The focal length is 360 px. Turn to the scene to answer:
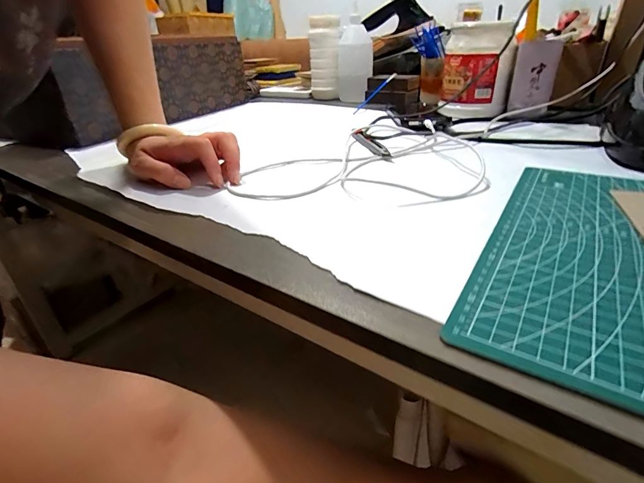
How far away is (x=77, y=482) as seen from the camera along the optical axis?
17.5 cm

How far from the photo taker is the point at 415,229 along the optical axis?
499 millimetres

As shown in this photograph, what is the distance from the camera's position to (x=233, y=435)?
229 millimetres

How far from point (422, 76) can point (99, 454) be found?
79.0 centimetres

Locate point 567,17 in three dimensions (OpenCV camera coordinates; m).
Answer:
(0.507, -0.462, 0.738)

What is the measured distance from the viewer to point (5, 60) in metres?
0.224

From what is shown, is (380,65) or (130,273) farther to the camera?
(130,273)

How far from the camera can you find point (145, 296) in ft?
3.779

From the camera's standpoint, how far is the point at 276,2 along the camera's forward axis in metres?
2.464

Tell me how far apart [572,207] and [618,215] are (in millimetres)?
31

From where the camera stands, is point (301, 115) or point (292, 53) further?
point (292, 53)

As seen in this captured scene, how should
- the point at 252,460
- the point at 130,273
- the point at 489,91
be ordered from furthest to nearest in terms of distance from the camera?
the point at 130,273 > the point at 489,91 > the point at 252,460

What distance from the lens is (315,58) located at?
33.70 inches

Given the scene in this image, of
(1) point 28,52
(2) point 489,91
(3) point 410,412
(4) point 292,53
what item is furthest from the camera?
(4) point 292,53

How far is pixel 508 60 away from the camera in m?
0.578

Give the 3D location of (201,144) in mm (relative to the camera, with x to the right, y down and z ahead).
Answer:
(-124, -100, 369)

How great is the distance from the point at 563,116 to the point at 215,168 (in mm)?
589

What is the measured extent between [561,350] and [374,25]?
96.1 centimetres

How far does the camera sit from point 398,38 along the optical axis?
2.847 ft

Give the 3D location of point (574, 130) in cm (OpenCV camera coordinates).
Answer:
(37.2, -16.3, 52.7)

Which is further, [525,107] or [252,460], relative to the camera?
[525,107]

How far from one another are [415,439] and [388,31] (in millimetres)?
877

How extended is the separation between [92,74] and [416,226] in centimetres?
54.7
